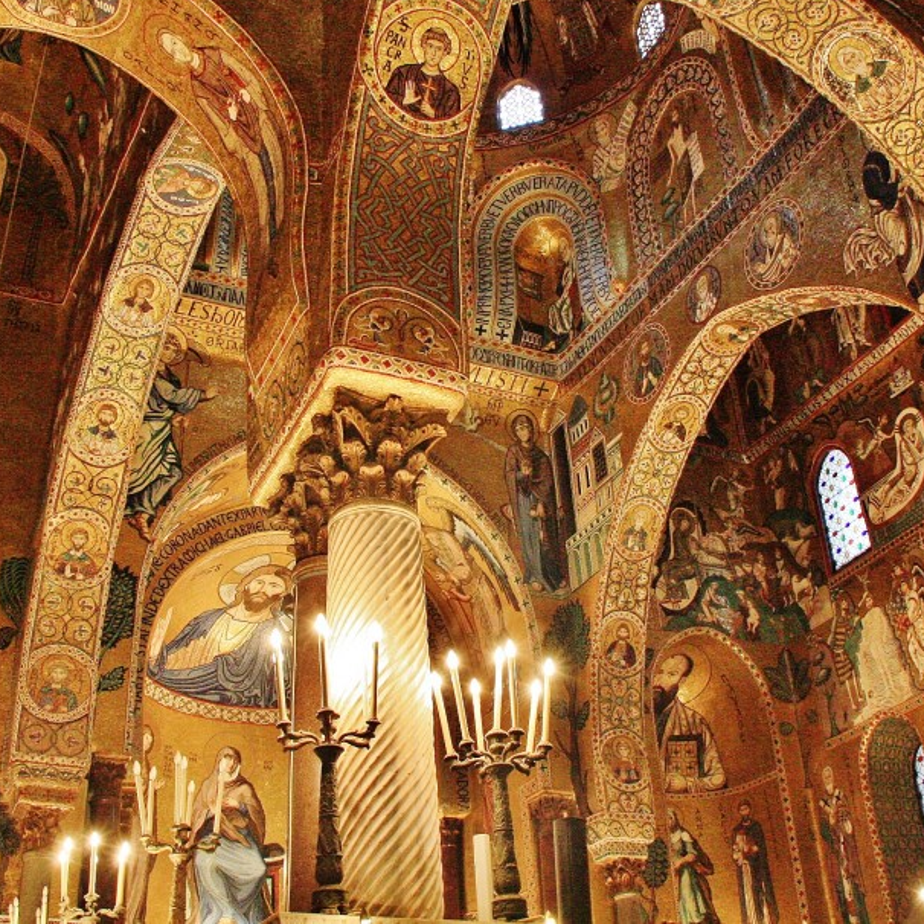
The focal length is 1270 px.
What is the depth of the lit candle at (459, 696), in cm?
518.4
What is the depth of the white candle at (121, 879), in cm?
593.8
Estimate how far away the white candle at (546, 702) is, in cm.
501.6
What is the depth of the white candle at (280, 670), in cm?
523.8
